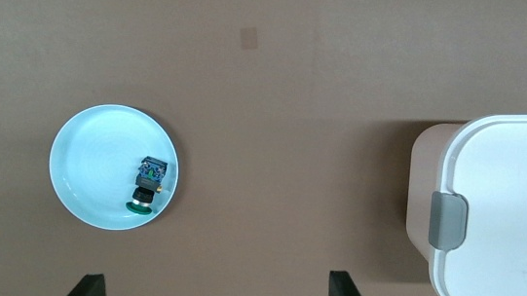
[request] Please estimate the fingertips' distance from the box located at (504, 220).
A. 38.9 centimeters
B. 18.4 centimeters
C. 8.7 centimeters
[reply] A. 38.9 centimeters
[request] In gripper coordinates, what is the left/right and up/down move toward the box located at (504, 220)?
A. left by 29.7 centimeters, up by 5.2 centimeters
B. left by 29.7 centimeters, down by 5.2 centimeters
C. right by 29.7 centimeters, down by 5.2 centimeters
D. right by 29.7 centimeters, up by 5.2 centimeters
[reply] C. right by 29.7 centimeters, down by 5.2 centimeters
